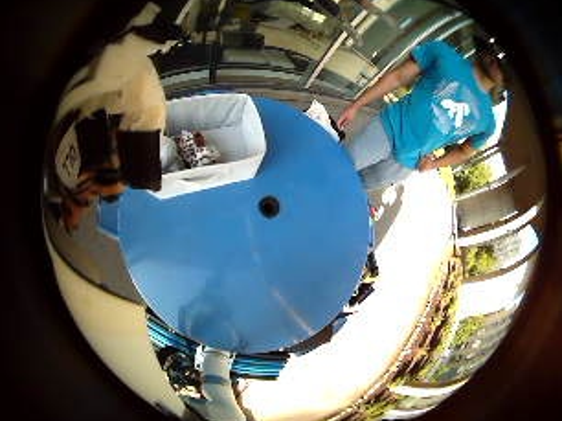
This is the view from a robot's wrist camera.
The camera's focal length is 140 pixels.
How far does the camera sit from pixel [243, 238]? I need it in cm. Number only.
42.4
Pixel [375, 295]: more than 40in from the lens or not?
Yes.
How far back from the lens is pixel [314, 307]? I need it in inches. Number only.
18.2
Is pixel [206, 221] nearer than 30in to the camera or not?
Yes.
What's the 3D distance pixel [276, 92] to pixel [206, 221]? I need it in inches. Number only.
67.9
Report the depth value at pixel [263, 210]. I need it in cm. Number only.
45.5
